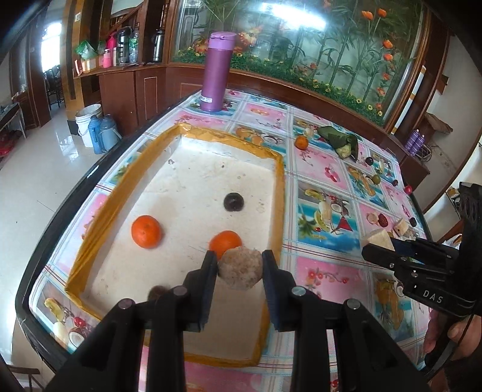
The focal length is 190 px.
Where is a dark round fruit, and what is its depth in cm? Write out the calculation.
Pixel: (233, 201)
Endpoints: (223, 202), (244, 202)
Apparent size = 244 - 223 = 21 px
Real size ≈ 2.7 cm
Depth = focal length * real size / apparent size = 190 * 2.7 / 21 = 24.4 cm
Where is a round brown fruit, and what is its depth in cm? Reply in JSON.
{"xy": [240, 267], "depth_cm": 10.9}
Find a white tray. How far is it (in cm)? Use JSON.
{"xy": [276, 157], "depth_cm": 28.7}
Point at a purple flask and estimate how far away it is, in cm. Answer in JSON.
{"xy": [217, 71], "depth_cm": 35.3}
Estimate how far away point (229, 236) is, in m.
0.182
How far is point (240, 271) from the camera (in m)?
0.108
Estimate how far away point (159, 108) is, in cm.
124.5
